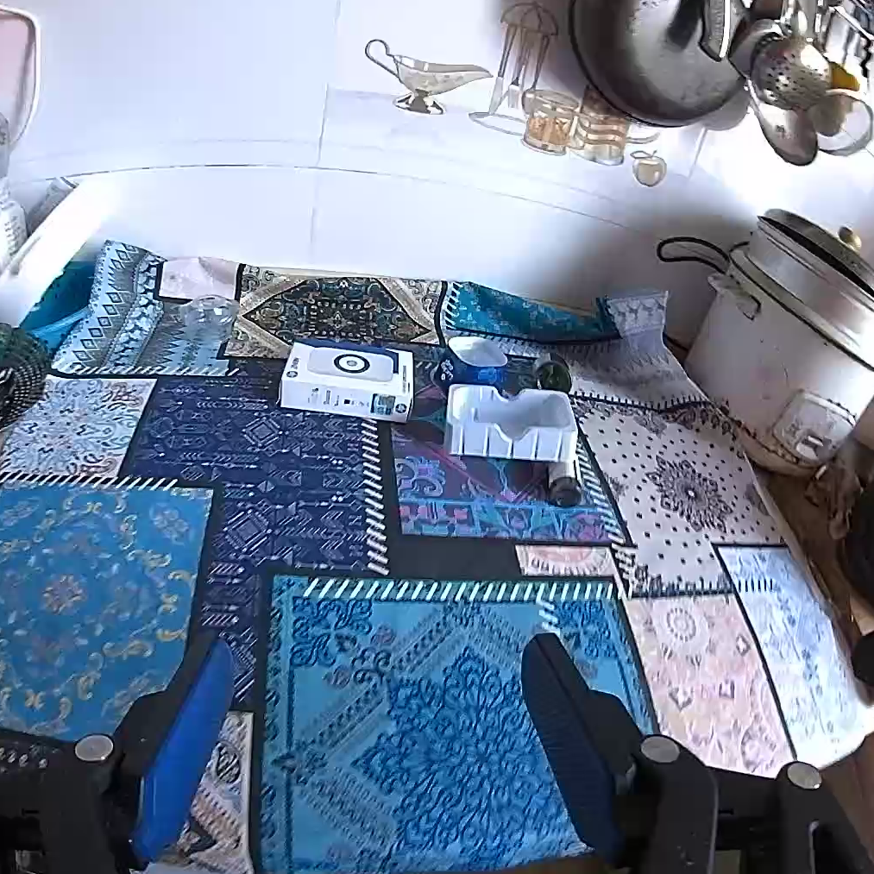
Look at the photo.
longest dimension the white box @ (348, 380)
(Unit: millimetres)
roughly 112 mm
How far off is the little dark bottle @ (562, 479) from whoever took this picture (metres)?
roughly 0.409 m
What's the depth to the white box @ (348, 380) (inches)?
roughly 17.4 in
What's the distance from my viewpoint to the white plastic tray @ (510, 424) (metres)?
roughly 0.434 m
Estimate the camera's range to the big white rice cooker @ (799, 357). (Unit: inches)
roughly 16.0 in
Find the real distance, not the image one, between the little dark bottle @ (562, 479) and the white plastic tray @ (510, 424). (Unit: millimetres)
roughly 65 mm
